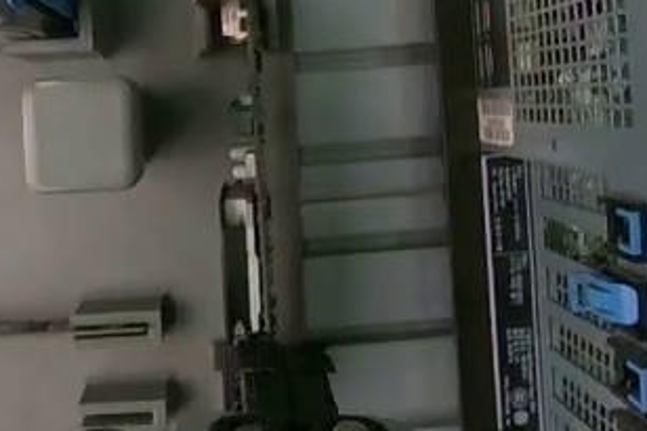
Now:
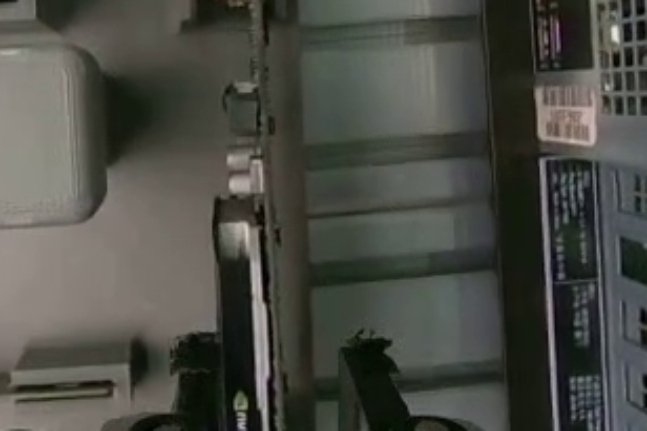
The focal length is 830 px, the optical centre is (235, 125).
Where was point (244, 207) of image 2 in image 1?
[245, 188]
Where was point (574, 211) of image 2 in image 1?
[509, 197]
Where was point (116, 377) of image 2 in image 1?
[150, 320]
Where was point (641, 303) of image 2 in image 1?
[557, 268]
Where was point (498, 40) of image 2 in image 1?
[448, 63]
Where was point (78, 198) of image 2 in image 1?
[125, 173]
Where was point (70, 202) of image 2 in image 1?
[120, 175]
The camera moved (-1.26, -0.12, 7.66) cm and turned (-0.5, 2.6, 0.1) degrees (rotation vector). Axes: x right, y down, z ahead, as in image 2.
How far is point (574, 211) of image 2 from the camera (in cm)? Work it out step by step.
In image 1: (509, 197)
Lens distortion: small
With the camera's turn undone = (509, 197) rotated by (0.5, -2.6, -0.1) degrees = (468, 188)
Disparity in x = 468 - 574 = -106 px
Pixels from centre = 468 - 235 = 233 px
Depth = (focal length * move right - pixels from centre * move ahead) / disparity = (830 * (-1.26) - 233 * 7.66) / (-106) = (-1045.8 - 1784.78) / (-106) = -2830.58 / (-106) = 26.7 cm
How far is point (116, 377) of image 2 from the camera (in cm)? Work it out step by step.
In image 1: (150, 320)
Lens distortion: small
With the camera's turn undone = (150, 320) rotated by (0.5, -2.6, -0.1) degrees = (112, 314)
Disparity in y = 314 - 377 = -63 px
Pixels from centre = 314 - 125 = 189 px
Depth = (focal length * move down - pixels from centre * move ahead) / disparity = (830 * (-0.12) - 189 * 7.66) / (-63) = (-99.6 - 1447.74) / (-63) = -1547.34 / (-63) = 24.6 cm
